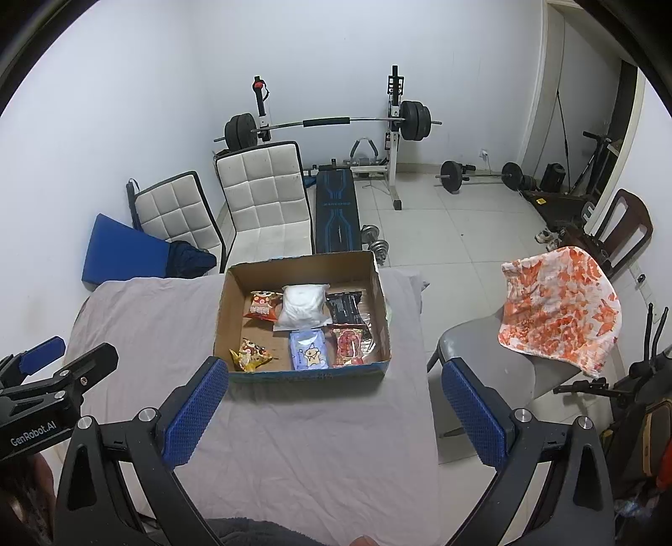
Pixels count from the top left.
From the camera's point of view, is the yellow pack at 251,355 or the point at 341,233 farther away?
The point at 341,233.
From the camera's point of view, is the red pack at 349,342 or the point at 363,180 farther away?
The point at 363,180.
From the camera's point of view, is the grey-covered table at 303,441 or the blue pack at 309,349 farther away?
The blue pack.
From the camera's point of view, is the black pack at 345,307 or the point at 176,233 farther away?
The point at 176,233.
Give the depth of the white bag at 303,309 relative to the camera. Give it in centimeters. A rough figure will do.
55 centimeters.
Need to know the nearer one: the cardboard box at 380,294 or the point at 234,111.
The cardboard box at 380,294.
